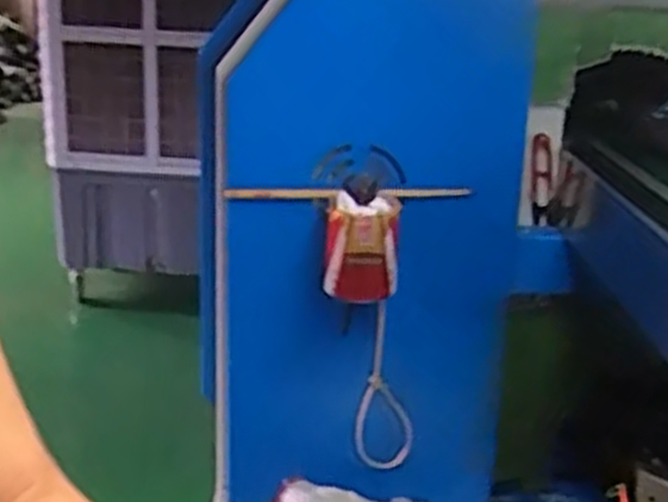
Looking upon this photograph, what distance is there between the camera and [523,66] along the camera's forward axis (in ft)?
2.911

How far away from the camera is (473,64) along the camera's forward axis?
0.921 metres

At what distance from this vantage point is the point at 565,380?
992mm

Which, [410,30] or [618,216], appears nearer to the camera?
[618,216]

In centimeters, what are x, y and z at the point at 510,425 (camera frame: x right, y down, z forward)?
(18.9, 18.6, 100.4)

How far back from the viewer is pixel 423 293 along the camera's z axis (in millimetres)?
981

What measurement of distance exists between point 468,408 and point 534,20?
0.410 m

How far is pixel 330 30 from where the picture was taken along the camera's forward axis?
1003 millimetres

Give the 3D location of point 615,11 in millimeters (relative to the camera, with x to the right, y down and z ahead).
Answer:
(265, -225, 878)

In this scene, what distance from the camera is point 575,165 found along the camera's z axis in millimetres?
899

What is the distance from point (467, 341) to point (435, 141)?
210mm

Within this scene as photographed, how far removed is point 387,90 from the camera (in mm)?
1002

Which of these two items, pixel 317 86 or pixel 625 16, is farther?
pixel 317 86

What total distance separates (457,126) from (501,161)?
0.200 feet

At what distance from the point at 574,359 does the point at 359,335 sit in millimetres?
230

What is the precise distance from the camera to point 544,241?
930 millimetres

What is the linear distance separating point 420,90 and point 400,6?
8.8 cm

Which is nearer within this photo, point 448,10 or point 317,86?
point 448,10

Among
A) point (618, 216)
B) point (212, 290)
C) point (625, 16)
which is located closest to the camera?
point (618, 216)

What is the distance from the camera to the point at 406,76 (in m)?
0.981

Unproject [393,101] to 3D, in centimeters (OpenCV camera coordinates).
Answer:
(6.4, -15.9, 100.0)

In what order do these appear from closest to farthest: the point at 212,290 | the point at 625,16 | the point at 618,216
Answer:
the point at 618,216
the point at 625,16
the point at 212,290

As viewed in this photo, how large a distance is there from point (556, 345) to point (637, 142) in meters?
0.224
